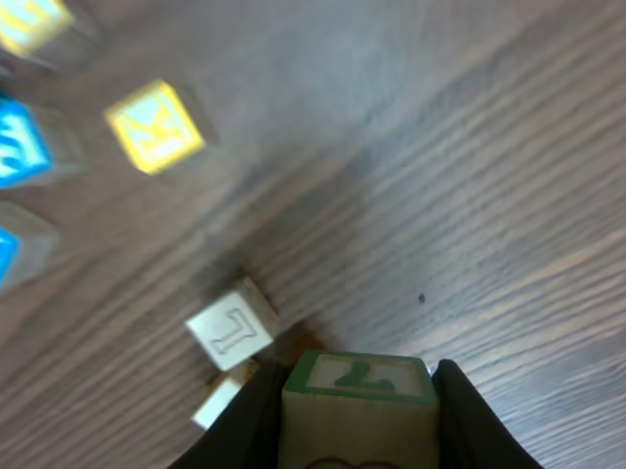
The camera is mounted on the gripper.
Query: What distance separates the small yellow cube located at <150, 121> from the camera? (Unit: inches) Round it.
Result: About 7 in
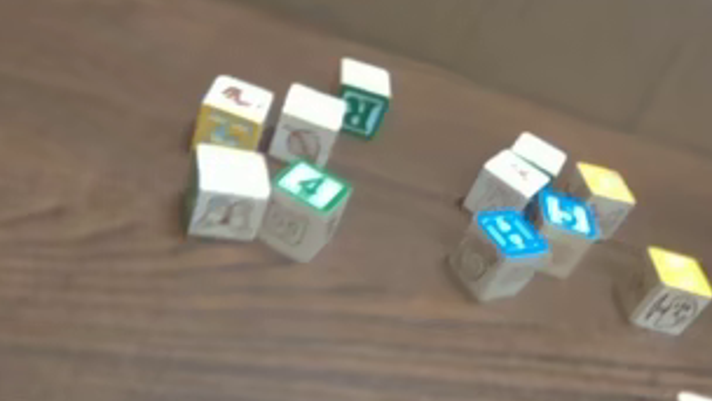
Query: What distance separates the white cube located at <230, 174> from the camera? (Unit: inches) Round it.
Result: About 13 in
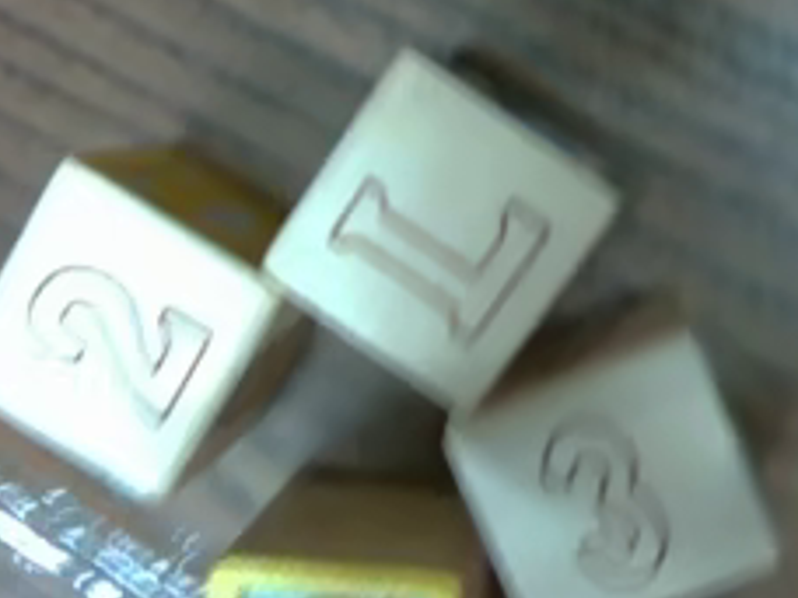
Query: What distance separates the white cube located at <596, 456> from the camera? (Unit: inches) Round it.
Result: About 5 in
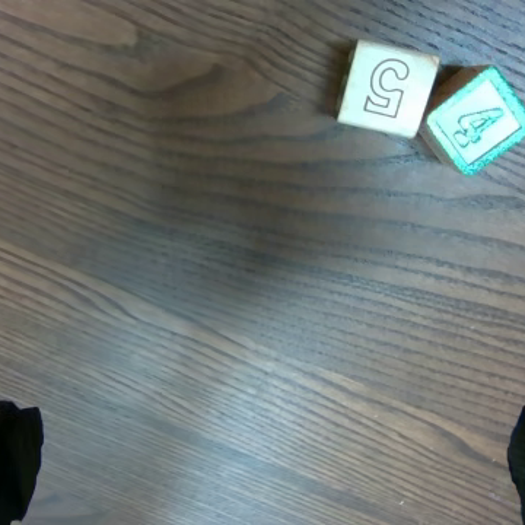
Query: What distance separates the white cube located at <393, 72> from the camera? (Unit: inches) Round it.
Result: About 7 in
